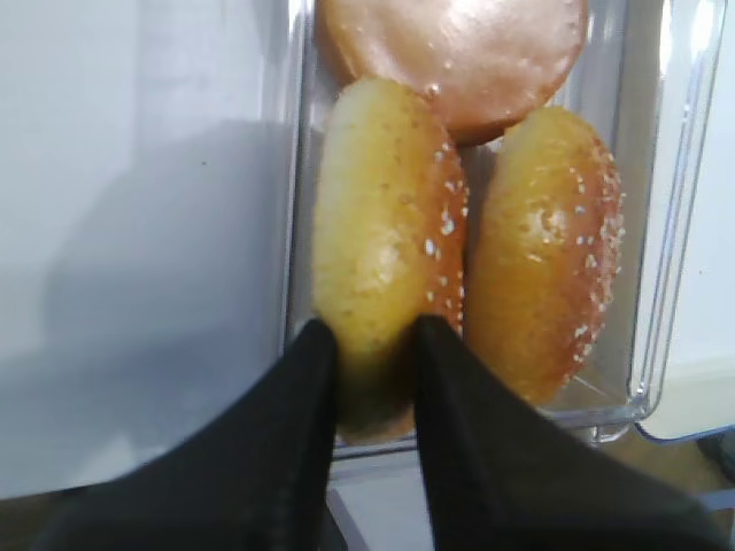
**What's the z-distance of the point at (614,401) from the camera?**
239 millimeters

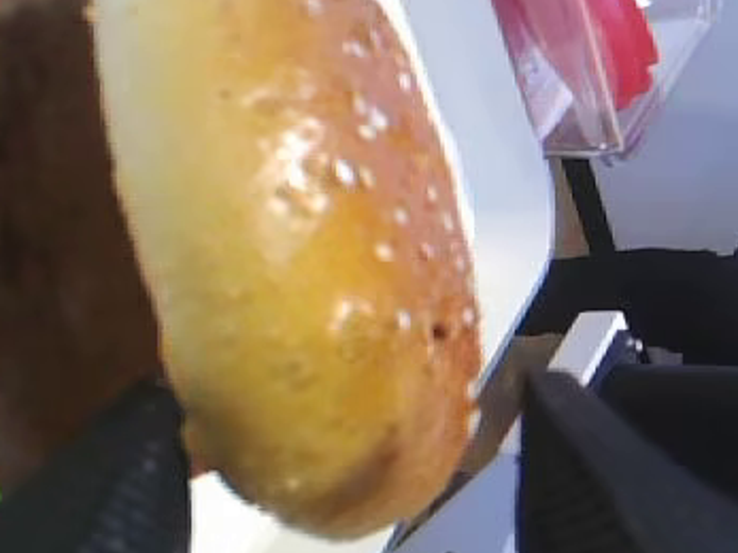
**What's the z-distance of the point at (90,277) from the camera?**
159 millimeters

